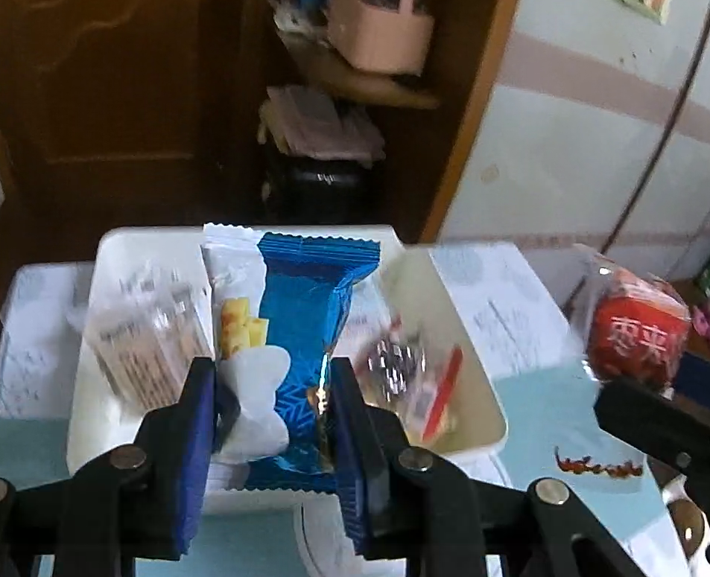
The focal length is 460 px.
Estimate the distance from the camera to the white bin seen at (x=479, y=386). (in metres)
0.367m
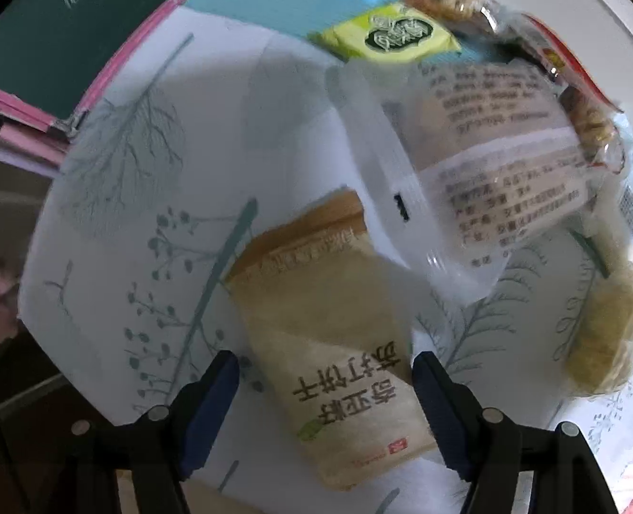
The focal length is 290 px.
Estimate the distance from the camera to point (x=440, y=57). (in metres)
0.118m
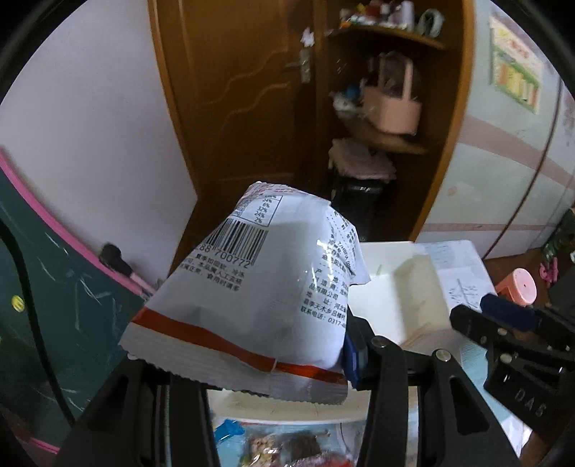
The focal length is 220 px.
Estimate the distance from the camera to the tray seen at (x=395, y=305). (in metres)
0.343m
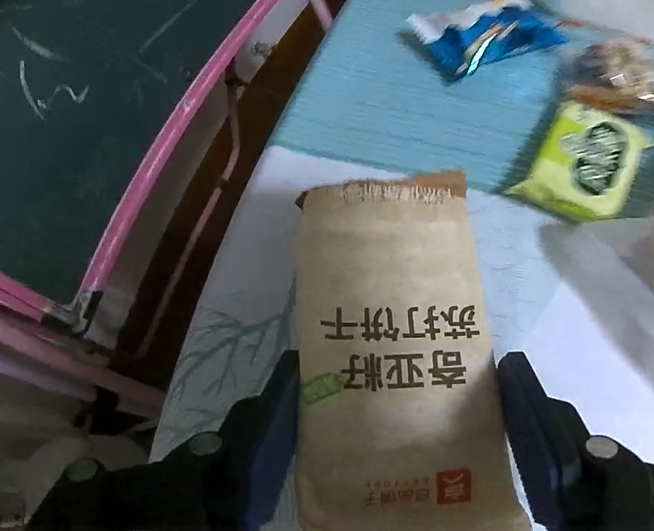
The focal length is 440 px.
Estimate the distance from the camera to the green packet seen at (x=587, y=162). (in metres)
0.146m
